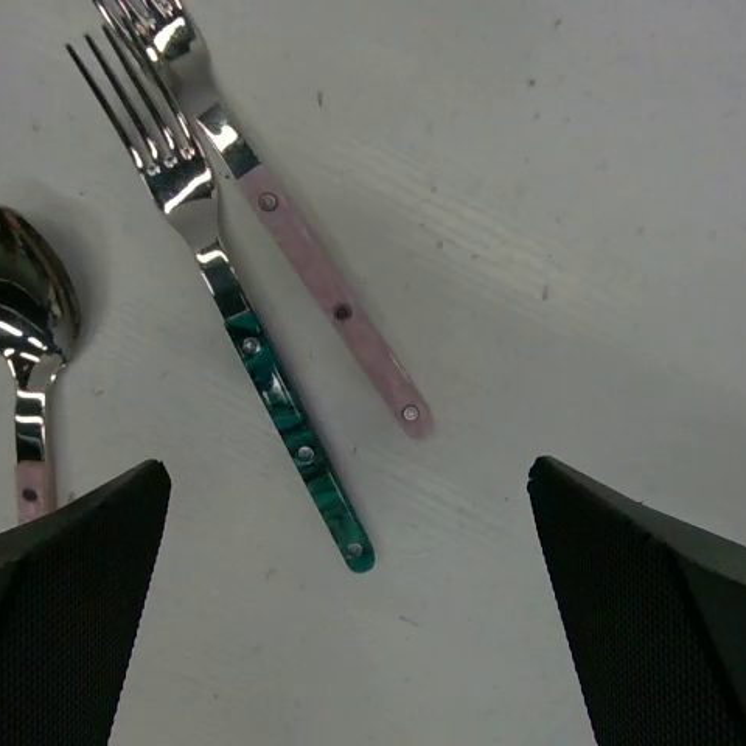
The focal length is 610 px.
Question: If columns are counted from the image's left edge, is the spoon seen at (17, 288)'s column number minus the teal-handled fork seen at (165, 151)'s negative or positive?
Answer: Negative.

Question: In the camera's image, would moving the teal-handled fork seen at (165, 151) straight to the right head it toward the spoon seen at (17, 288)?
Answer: No.

